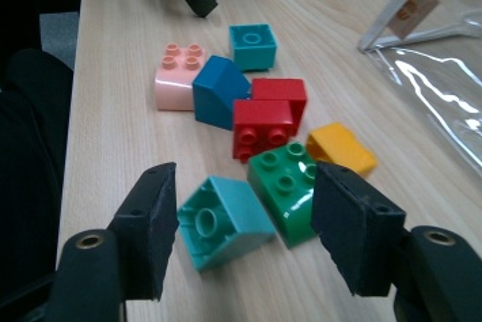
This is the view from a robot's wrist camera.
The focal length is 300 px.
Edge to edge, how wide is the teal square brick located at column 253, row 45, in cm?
3.3 cm
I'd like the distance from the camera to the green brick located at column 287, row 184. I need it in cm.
14.8 cm
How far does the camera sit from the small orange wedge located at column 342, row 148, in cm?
14.7 cm
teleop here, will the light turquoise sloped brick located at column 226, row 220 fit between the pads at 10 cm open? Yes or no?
yes
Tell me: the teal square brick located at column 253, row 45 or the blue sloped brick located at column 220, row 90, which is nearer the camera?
the blue sloped brick
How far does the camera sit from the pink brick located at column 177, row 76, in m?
0.197 m
